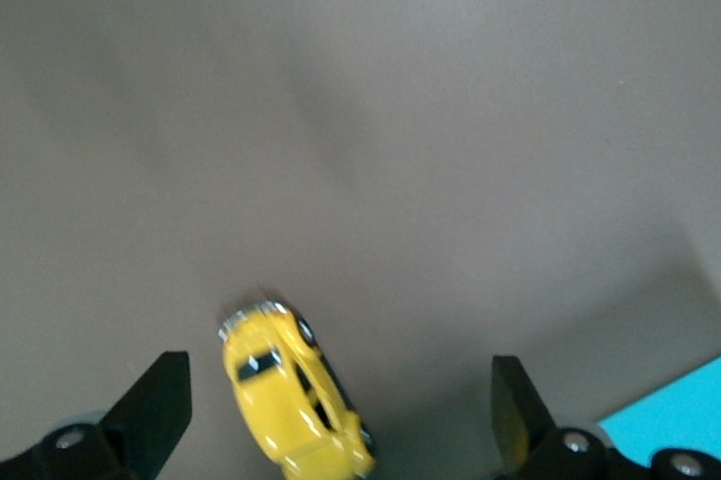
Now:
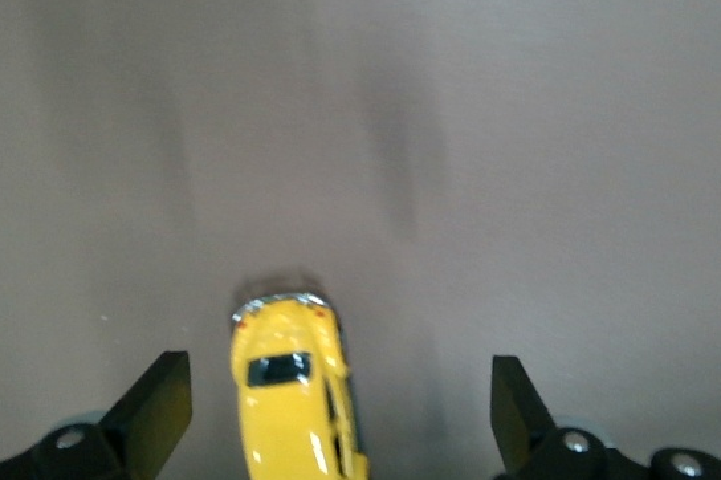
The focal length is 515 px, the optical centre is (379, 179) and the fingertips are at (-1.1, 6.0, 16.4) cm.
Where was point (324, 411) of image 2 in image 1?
[299, 386]
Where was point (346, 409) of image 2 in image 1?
[322, 380]
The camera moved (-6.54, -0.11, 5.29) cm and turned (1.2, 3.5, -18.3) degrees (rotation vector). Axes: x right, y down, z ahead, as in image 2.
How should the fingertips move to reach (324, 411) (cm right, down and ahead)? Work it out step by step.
In image 1: (299, 386)
Lens distortion: small
With the camera's turn undone = (299, 386) rotated by (-1.2, -3.5, 18.3) degrees = (202, 360)
Disparity in x = 202 − 324 = -122 px
Pixels from centre = 202 − 379 = -177 px
Depth = (focal length × move right − pixels from centre × move ahead) ÷ disparity = (515 × (-6.54) − (-177) × 5.29) ÷ (-122) = (-3368.1 − (-936.33)) ÷ (-122) = -2431.77 ÷ (-122) = 19.9 cm
Right of the camera = (x − centre x) × depth ÷ focal length = (324 − 379) × 19.9 ÷ 515 = -2.1 cm
Down from the camera = (y − centre y) × depth ÷ focal length = (411 − 179) × 19.9 ÷ 515 = 9.0 cm
From the fingertips = (right, down, depth) − fingertips = (-2.1, 9.0, 19.9) − (-1.1, 6.0, 16.4) = (-1.0, 3.0, 3.5) cm
Between the fingers? no
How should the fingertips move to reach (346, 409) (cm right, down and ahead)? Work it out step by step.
In image 1: (322, 380)
Lens distortion: small
With the camera's turn undone = (322, 380) rotated by (-1.2, -3.5, 18.3) degrees = (226, 361)
Disparity in x = 226 − 346 = -120 px
Pixels from centre = 226 − 379 = -153 px
Depth = (focal length × move right − pixels from centre × move ahead) ÷ disparity = (515 × (-6.54) − (-153) × 5.29) ÷ (-120) = (-3368.1 − (-809.37)) ÷ (-120) = -2558.73 ÷ (-120) = 21.3 cm
Right of the camera = (x − centre x) × depth ÷ focal length = (346 − 379) × 21.3 ÷ 515 = -1.4 cm
Down from the camera = (y − centre y) × depth ÷ focal length = (409 − 179) × 21.3 ÷ 515 = 9.5 cm
From the fingertips = (right, down, depth) − fingertips = (-1.4, 9.5, 21.3) − (-1.1, 6.0, 16.4) = (-0.3, 3.5, 4.9) cm
Between the fingers? no
